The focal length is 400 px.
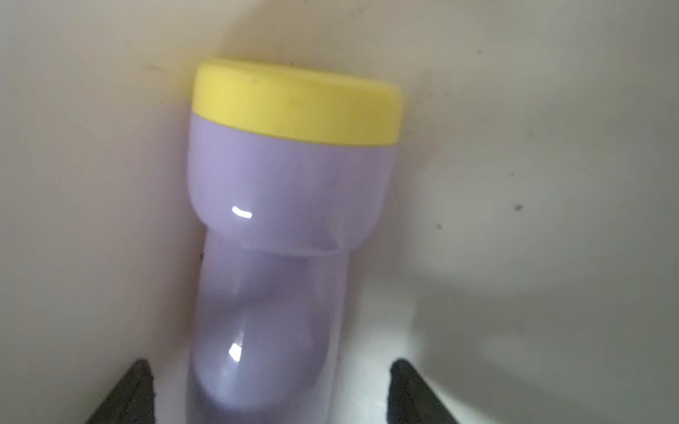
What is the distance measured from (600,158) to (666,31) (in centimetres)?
2.4

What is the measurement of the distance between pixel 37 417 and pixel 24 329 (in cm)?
1.8

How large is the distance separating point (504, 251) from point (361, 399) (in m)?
0.054

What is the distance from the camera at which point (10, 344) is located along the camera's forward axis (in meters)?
0.063

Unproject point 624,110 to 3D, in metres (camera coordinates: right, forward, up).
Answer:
(0.054, 0.086, 0.019)

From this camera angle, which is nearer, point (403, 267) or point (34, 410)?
point (34, 410)

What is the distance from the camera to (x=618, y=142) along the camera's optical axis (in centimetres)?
8.8

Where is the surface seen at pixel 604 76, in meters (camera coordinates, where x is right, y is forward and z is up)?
(0.051, 0.085, 0.025)

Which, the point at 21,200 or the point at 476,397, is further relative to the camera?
the point at 476,397

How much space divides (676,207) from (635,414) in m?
0.041

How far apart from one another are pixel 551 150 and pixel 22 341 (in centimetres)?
10.8

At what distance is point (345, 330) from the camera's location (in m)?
0.118

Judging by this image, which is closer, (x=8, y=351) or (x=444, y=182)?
(x=8, y=351)

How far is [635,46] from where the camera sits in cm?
8.2

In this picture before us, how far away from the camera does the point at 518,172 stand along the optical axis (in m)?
0.095

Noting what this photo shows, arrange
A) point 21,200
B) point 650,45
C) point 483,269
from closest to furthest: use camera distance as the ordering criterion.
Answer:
point 21,200 → point 650,45 → point 483,269

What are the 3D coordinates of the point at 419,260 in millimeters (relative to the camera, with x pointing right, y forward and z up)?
(19, 107, -10)

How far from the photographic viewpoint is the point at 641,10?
80 millimetres

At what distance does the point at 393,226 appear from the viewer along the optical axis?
108 mm

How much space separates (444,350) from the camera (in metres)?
0.110

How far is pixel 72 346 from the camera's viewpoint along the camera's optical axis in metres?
0.074

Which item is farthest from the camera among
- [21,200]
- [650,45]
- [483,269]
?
[483,269]
